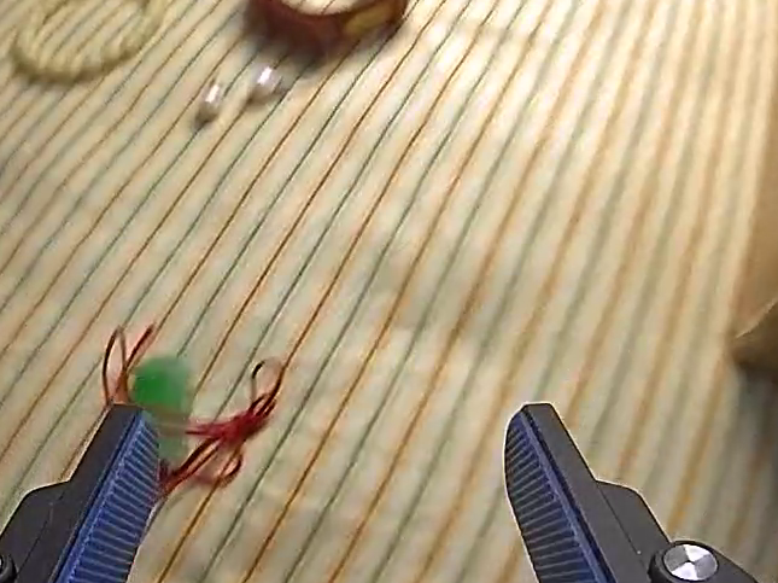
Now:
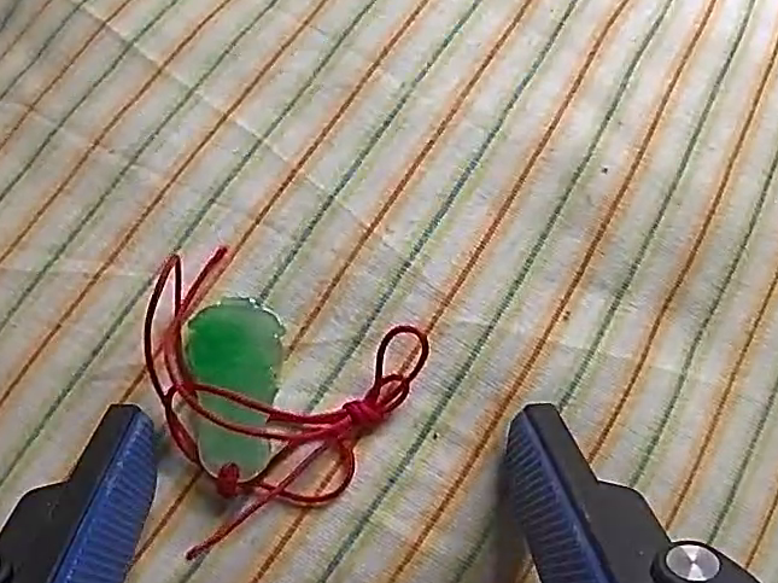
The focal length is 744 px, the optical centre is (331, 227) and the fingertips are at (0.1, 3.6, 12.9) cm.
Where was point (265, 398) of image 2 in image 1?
[183, 415]
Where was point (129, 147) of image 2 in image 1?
[87, 265]
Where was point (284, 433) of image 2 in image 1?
[197, 438]
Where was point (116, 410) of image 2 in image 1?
[114, 417]
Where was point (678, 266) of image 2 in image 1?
[462, 304]
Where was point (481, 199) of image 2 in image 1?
[319, 276]
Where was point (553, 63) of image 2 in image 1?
[368, 177]
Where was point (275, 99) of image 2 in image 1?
[181, 224]
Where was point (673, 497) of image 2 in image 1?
[468, 461]
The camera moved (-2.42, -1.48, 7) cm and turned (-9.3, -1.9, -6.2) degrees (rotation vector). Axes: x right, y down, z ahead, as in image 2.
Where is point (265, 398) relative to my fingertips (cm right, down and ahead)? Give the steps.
In image 1: (183, 415)
Lens distortion: small
Without the rotation = (183, 415) rotated by (9.3, 1.9, 6.2) degrees = (200, 275)
Disparity in y = 275 - 398 = -123 px
Pixels from centre = 275 - 227 = 48 px
Depth = (focal length × move down - pixels from centre × move ahead) / disparity = (744 × (-1.48) - 48 × 7) / (-123) = (-1101.12 - 336) / (-123) = -1437.12 / (-123) = 11.7 cm
Right of the camera = (x - centre x) × depth / focal length = (265 - 331) × 11.7 / 744 = -1.0 cm
Down from the camera = (y - centre y) × depth / focal length = (398 - 227) × 11.7 / 744 = 2.7 cm
Offset = (right, down, depth) - fingertips = (-1.0, 2.7, 11.7) - (0.1, 3.6, 12.9) = (-1.1, -0.9, -1.2) cm
Between the fingers? maybe
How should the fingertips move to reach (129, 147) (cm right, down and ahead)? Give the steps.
In image 1: (87, 265)
Lens distortion: too large to triangulate
Depth ≈ 14.4 cm
Right of the camera = (x - centre x) × depth / focal length = (129 - 331) × 14.4 / 744 = -3.9 cm
Down from the camera = (y - centre y) × depth / focal length = (147 - 227) × 14.4 / 744 = -1.5 cm
Offset = (right, down, depth) - fingertips = (-3.9, -1.5, 14.4) - (0.1, 3.6, 12.9) = (-4.0, -5.1, 1.5) cm
Between the fingers? no
